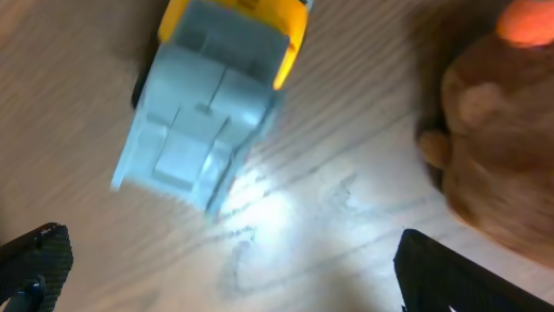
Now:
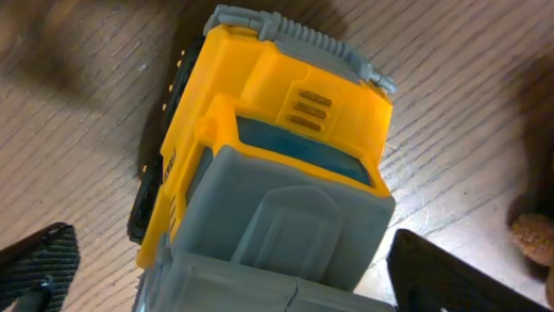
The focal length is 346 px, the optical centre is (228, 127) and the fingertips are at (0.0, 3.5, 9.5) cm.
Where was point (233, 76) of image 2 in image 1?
out of view
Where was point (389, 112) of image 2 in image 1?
[303, 11]
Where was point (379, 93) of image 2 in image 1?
[297, 1]
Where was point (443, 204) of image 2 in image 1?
[366, 120]
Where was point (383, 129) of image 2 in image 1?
[298, 20]
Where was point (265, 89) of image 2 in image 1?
out of view
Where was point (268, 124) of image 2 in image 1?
[221, 6]
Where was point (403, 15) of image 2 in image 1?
out of view
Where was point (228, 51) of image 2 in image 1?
out of view
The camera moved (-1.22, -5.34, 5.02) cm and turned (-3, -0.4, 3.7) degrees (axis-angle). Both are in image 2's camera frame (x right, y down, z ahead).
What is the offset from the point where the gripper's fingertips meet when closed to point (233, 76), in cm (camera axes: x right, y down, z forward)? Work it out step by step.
Match in image 1: out of view, so can't triangulate
Depth ≈ 8.2 cm
Right of the camera = (x - centre x) * depth / focal length = (233 - 228) * 8.2 / 346 = 0.1 cm
Down from the camera = (y - centre y) * depth / focal length = (76 - 127) * 8.2 / 346 = -1.2 cm
Offset = (right, down, depth) - fingertips = (0.1, -1.2, 8.2) - (0.0, 3.5, 9.5) = (0.1, -4.7, -1.3) cm
Between the fingers? no
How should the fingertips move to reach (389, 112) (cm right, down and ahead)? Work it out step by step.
Match in image 1: (303, 11)
Lens distortion: small
Corrected for the turn = (303, 11) rotated by (3, 0.4, -3.7) degrees = (299, -15)
Shift in y = -15 - 112 = -127 px
Pixels from centre = -15 - 127 = -142 px
Depth = (focal length * move down - pixels from centre * move ahead) / shift = (346 * (-5.34) - (-142) * 5.02) / (-127) = (-1847.64 - (-712.84)) / (-127) = -1134.8 / (-127) = 8.9 cm
Right of the camera = (x - centre x) * depth / focal length = (389 - 228) * 8.9 / 346 = 4.1 cm
Down from the camera = (y - centre y) * depth / focal length = (112 - 127) * 8.9 / 346 = -0.4 cm
Offset = (right, down, depth) - fingertips = (4.1, -0.4, 8.9) - (0.0, 3.5, 9.5) = (4.1, -3.9, -0.6) cm
Between the fingers? no
